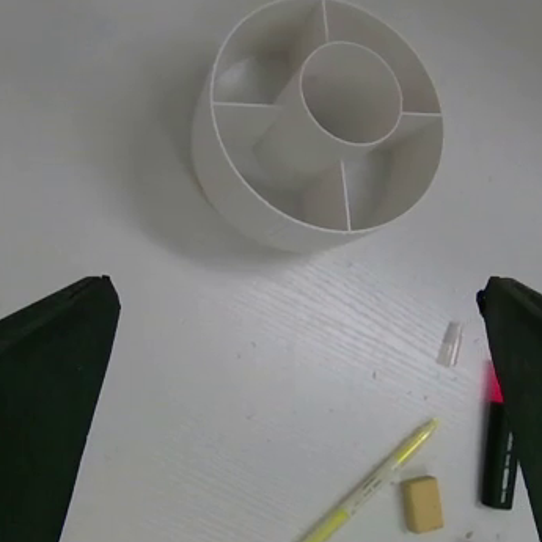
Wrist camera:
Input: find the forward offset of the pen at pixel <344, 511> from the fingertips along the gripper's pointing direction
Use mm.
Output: Close to 24 mm.
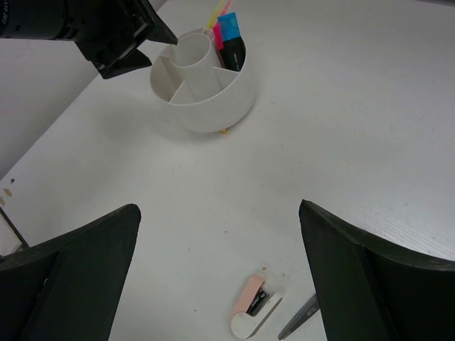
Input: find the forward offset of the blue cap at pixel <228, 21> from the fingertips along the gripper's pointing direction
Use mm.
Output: Close to 323 mm.
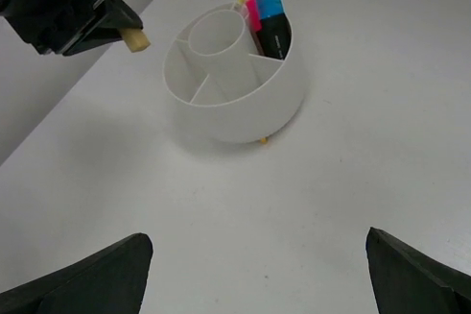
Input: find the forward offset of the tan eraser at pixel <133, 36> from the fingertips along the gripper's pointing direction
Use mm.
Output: Close to 253 mm.
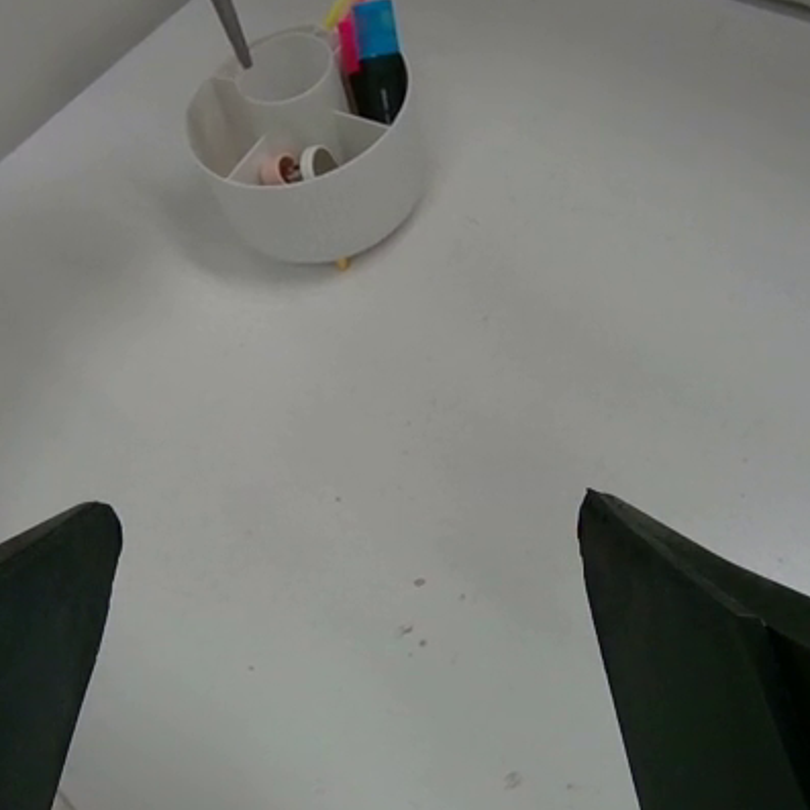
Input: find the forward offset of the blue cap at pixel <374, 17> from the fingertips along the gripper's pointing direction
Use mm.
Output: Close to 416 mm.
